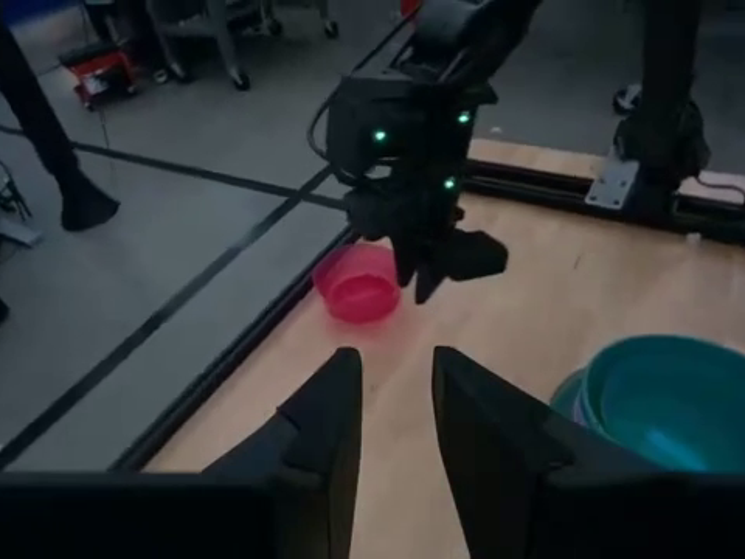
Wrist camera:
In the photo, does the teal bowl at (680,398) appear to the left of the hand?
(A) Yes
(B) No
B
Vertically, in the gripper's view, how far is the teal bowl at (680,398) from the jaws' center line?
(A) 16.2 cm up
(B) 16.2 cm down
B
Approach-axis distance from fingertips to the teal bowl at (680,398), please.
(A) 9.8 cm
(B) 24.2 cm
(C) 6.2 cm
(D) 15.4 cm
B
